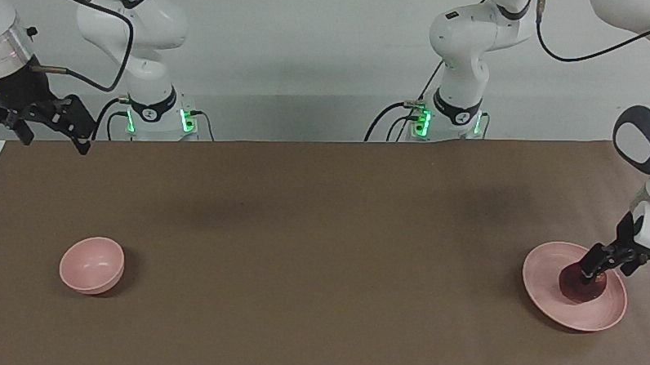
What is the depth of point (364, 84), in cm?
189.6
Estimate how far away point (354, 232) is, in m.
1.08
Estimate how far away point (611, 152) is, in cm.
123.4
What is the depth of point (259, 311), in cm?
96.7
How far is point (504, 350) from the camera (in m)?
0.92
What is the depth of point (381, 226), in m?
1.09
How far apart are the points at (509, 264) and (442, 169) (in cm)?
28.6
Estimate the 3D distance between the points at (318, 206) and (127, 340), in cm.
49.0
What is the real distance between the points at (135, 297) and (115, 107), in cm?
67.7
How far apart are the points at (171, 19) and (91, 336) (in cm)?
69.4
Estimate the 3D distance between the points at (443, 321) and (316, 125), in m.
1.26
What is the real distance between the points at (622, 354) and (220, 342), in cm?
74.4
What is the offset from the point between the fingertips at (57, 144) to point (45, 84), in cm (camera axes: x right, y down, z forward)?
3.5, -5.8, -10.6
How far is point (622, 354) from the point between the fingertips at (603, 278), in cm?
14.8
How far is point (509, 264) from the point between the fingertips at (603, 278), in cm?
16.7
